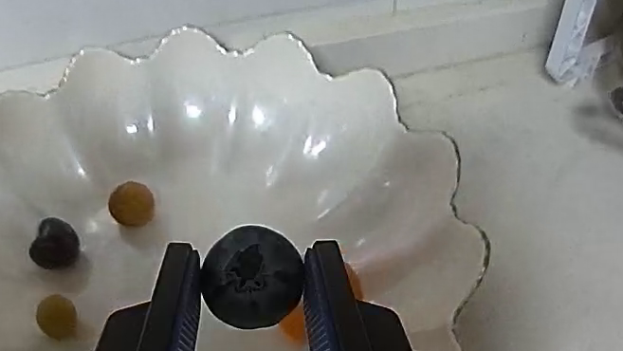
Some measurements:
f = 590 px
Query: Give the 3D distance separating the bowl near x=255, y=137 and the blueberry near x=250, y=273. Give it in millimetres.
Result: Estimated: 244 millimetres.
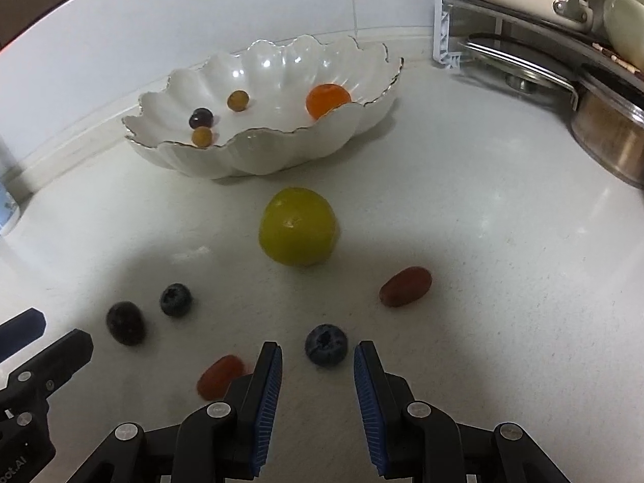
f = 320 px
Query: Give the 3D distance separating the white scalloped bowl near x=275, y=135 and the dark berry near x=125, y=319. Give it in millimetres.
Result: Estimated: 152 millimetres.
